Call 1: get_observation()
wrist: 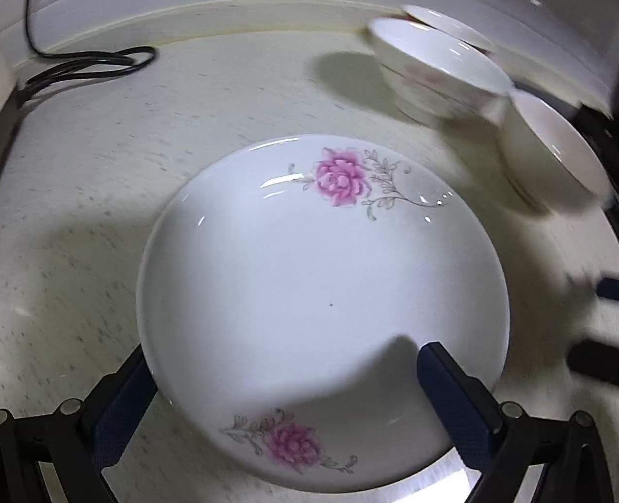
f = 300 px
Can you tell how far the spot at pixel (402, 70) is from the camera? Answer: That's 6.2 in.
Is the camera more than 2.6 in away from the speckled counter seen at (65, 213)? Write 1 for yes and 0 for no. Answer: 1
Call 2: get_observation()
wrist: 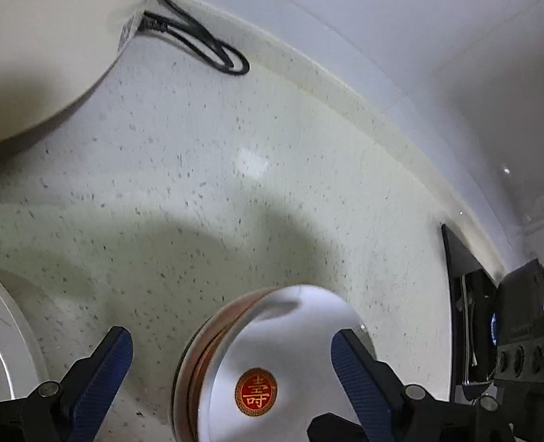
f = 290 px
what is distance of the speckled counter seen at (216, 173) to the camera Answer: 8.8 in from the camera.
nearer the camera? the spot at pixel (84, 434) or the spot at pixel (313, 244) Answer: The spot at pixel (84, 434), by the look of it.
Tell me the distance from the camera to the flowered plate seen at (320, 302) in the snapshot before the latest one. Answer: Its depth is about 4.8 in.
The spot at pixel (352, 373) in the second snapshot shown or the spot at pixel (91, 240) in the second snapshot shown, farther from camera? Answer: The spot at pixel (91, 240) in the second snapshot shown is farther.
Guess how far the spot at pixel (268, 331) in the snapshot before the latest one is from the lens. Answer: That's 4.4 in.
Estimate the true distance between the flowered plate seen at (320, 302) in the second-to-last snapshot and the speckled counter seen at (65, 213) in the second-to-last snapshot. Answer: About 5.7 in, straight-line.
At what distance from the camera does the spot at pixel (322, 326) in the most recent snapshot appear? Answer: The camera is 5.6 in from the spot at pixel (322, 326) in the most recent snapshot.
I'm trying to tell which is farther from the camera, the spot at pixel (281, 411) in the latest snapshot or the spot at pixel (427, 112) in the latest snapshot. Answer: The spot at pixel (427, 112) in the latest snapshot is further.
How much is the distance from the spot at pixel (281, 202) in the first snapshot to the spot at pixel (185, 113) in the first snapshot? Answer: Around 4.3 in, point to point.
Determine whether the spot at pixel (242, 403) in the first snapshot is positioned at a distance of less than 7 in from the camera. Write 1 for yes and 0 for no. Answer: 1
